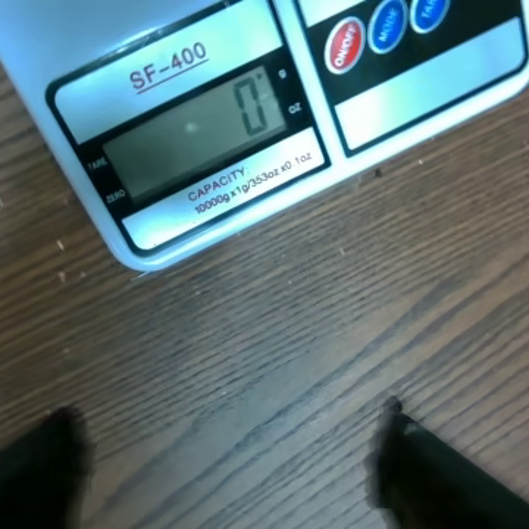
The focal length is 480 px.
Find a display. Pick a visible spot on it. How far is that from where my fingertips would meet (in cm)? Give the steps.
Where the fingertips would meet: pixel (235, 434), depth ≈ 9.5 cm
Display: pixel (229, 118), depth ≈ 14.0 cm
Forward = object depth - fingertip depth = 14.0 - 9.5 = 4.5 cm
Right of the fingertips ≈ -0.2 cm
Down from the fingertips ≈ -7.7 cm
Total distance = √(forward² + right² + down²) = √(4.5² + (-0.2)² + (-7.7)²) = 8.9 cm
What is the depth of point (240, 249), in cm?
16.9
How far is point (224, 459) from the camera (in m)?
0.188
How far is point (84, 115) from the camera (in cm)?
13.1
